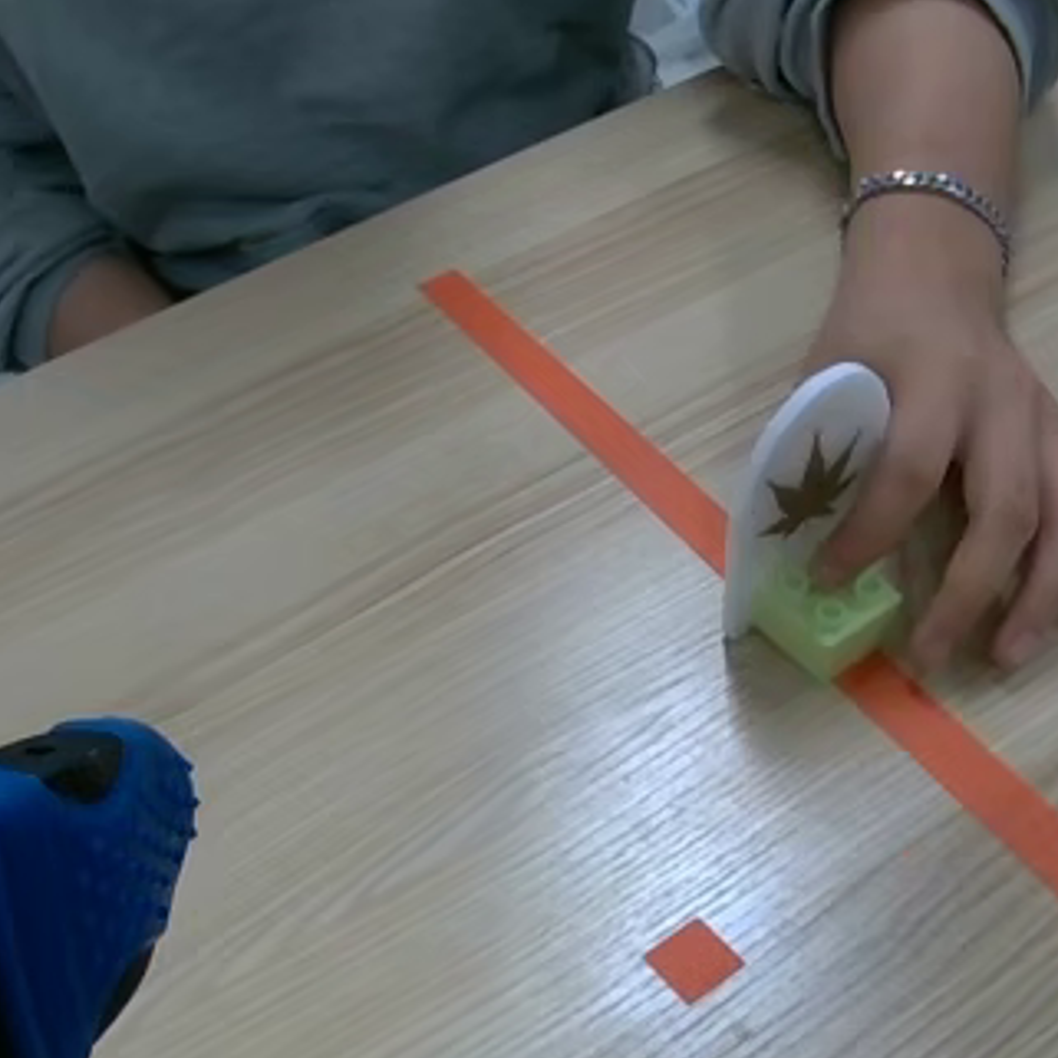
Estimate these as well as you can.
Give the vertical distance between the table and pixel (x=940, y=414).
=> It's 0.060 metres up.
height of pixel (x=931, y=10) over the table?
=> Its height is 0.069 metres.
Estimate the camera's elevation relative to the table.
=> The camera is at 0.329 metres.
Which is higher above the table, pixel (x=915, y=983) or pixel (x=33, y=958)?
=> It's pixel (x=33, y=958).
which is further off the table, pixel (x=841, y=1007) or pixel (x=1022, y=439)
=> Pixel (x=1022, y=439) is higher.
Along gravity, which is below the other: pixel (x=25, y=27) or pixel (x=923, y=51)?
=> It's pixel (x=923, y=51).
